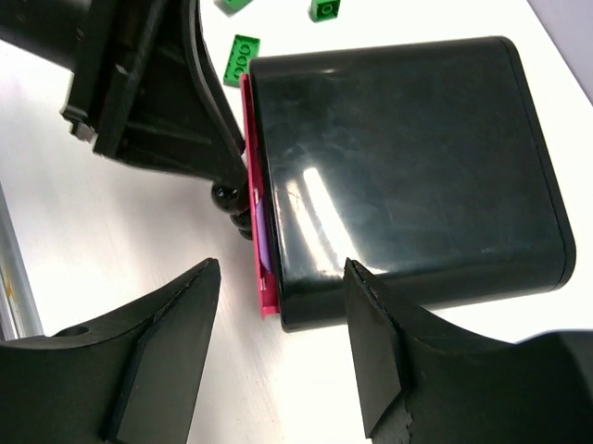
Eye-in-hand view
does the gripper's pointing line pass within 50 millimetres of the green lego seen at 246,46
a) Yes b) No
b
